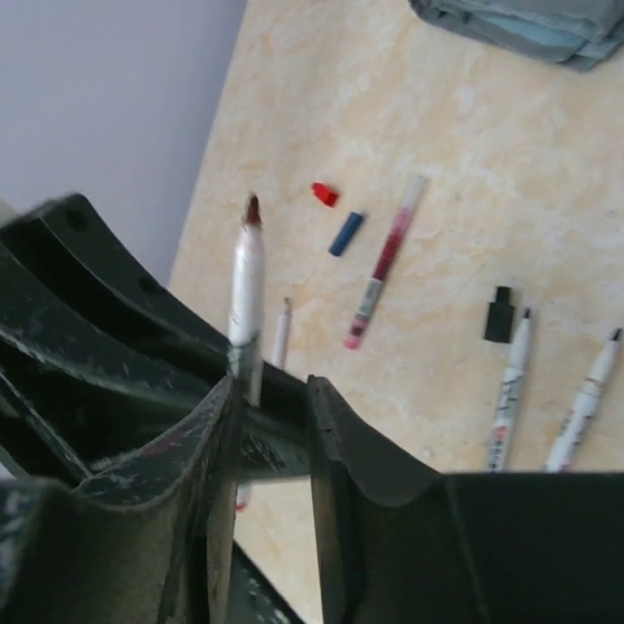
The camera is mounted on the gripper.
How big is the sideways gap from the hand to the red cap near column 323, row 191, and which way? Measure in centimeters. Around 3.5 centimeters to the right.
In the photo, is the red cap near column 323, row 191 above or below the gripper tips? In the photo, the red cap near column 323, row 191 is above the gripper tips.
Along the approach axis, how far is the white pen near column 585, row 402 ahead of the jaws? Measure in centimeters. 4.9 centimeters or so.
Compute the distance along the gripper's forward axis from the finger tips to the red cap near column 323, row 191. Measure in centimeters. It's 30.7 centimeters.
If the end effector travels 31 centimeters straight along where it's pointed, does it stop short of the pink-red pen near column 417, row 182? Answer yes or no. No.
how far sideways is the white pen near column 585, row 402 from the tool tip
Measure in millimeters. Just about 153 millimeters to the right.
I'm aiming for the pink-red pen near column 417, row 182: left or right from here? Right, no doubt.
